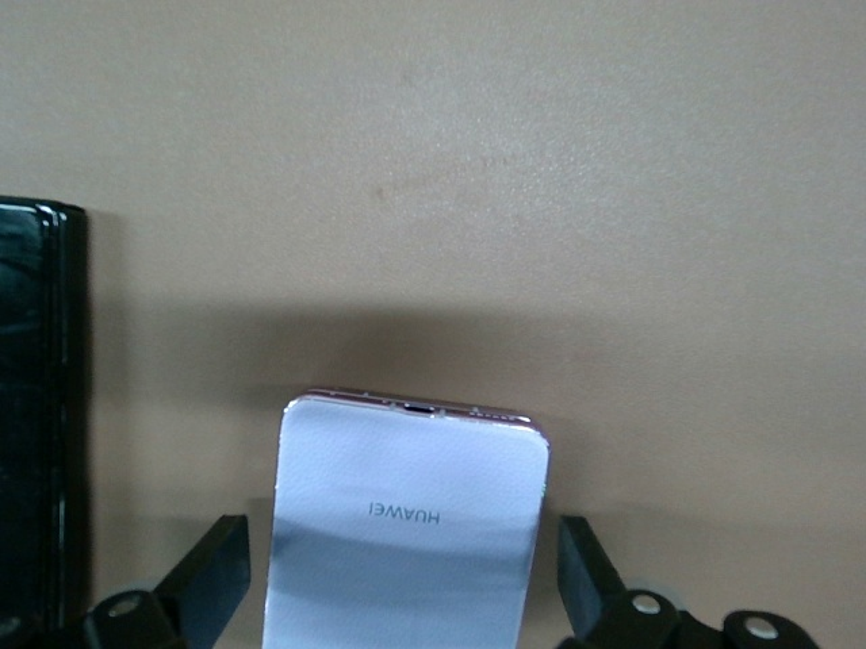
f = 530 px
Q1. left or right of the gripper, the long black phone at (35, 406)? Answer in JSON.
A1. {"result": "left"}

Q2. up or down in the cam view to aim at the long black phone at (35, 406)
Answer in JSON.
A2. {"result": "up"}

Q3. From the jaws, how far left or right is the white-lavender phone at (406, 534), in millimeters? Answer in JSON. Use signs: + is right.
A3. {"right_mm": 2}

